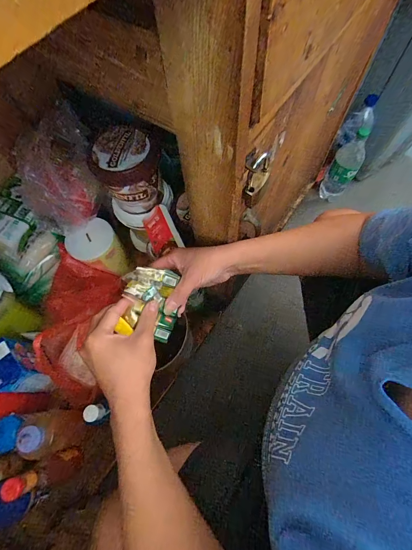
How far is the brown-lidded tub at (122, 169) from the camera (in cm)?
53.1
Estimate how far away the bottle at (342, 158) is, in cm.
87.4
